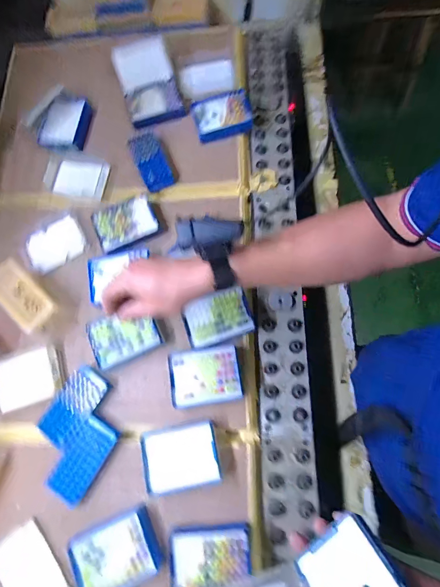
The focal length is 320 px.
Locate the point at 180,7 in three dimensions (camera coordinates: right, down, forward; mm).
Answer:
(-91, -660, 729)

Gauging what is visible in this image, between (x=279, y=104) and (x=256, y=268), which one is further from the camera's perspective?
(x=279, y=104)

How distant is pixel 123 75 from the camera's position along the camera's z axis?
0.640 m

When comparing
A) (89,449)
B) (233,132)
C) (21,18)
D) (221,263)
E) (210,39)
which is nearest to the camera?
(221,263)

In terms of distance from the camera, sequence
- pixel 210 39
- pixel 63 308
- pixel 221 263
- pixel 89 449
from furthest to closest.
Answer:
pixel 210 39 > pixel 63 308 > pixel 89 449 > pixel 221 263

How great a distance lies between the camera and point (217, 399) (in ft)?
1.509

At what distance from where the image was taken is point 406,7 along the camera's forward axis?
1330 mm

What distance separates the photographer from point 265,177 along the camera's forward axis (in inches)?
23.38

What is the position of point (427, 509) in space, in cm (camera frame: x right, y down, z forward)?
(21.3, 22.0, 32.3)

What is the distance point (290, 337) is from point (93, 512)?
39.5cm

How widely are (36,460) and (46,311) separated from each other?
0.742 feet

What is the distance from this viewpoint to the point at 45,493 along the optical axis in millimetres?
468

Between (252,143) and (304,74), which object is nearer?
(252,143)

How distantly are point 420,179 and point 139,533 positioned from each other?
544 mm

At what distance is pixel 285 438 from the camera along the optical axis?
1.577 ft

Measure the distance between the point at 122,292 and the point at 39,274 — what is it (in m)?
0.273

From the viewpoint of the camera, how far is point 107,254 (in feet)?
1.785

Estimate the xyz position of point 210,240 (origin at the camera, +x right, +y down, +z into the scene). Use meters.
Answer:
(-0.010, -0.058, 0.350)

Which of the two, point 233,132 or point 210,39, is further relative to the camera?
point 210,39

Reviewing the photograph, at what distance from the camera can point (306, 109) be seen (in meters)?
0.729

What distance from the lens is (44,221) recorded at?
0.601 metres

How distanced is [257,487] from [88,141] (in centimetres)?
68.0

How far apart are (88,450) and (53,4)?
3.353 ft
